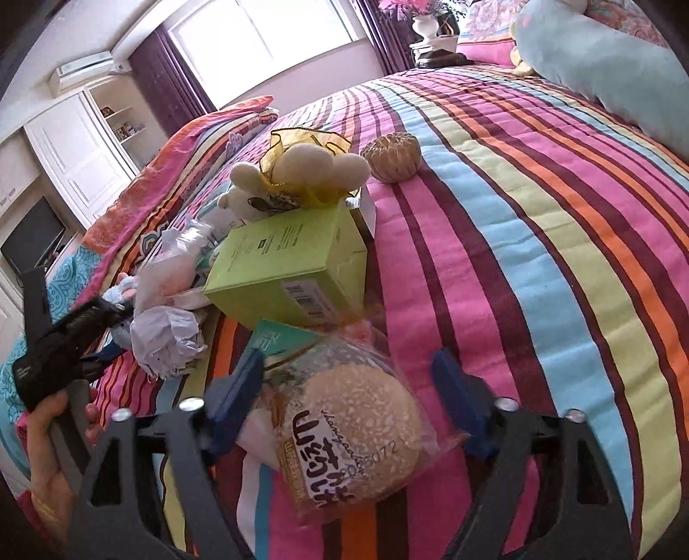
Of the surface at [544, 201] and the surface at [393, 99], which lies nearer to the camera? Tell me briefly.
Looks like the surface at [544, 201].
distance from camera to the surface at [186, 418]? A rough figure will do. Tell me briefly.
Close to 6 cm.
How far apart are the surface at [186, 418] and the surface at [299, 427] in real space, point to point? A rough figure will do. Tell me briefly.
Looks like 4 cm.
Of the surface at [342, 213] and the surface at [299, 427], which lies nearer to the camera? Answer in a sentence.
That would be the surface at [299, 427].
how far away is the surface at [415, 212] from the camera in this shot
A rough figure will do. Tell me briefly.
About 19 cm from the camera.
